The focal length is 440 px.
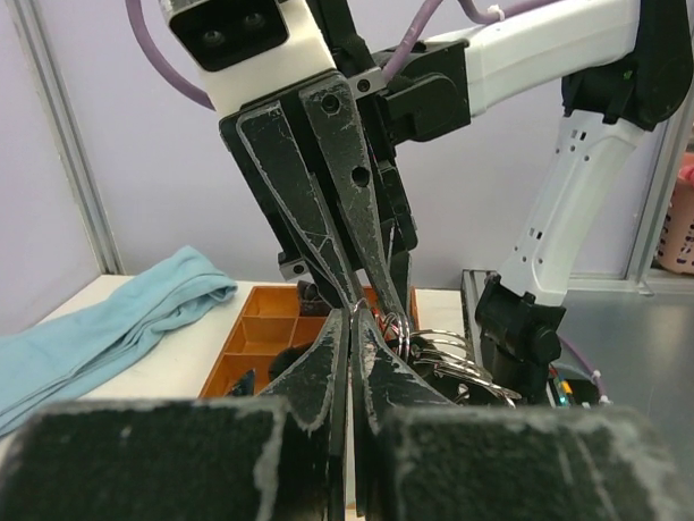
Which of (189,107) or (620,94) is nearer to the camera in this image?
(620,94)

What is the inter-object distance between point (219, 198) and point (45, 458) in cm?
84.4

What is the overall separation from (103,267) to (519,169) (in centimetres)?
83.8

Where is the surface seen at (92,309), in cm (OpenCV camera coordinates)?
(-38.9, 7.4, 68.0)

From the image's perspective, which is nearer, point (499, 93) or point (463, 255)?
point (499, 93)

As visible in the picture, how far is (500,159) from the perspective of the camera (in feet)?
2.390

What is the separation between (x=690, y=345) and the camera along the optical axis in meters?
0.605

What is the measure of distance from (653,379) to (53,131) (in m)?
1.029

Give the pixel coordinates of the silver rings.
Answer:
[451,354]

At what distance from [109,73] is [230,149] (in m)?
0.723

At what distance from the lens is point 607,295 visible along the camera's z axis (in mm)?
733

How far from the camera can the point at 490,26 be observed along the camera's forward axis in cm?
32.4

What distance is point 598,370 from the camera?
1.828ft

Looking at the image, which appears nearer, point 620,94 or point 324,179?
point 324,179

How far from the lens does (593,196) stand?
0.424 metres

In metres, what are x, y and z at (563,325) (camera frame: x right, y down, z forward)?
(0.331, 0.099, 0.667)

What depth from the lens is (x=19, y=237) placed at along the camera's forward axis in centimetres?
74.3

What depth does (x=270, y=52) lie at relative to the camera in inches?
7.41
